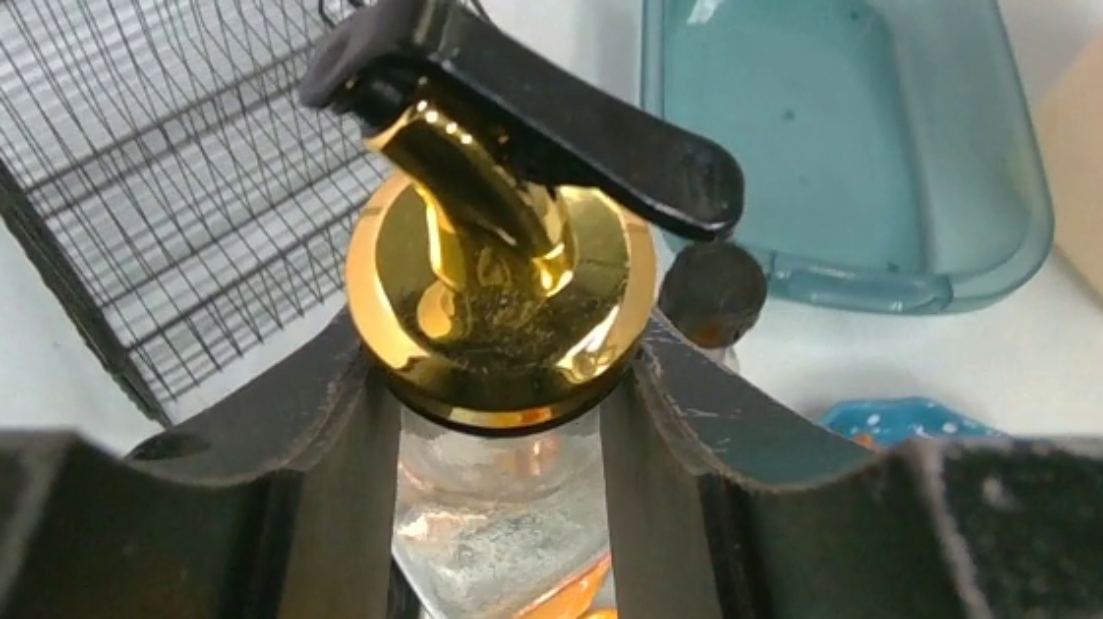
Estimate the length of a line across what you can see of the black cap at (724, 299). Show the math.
Actual span ≈ 3.1 cm
Edge pixels: (673, 266), (756, 321)
Apparent span = sqrt((756 - 673)^2 + (321 - 266)^2) = 100 px
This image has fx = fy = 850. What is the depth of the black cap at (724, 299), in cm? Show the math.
Depth = focal length * actual span / apparent span = 850 * 3.1 / 100 = 26.4 cm
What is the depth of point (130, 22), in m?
0.627
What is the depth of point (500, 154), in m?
0.085
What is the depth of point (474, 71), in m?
0.079
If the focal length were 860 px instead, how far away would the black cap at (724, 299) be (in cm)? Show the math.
Depth = focal length * actual span / apparent span = 860 * 3.1 / 100 = 26.7 cm
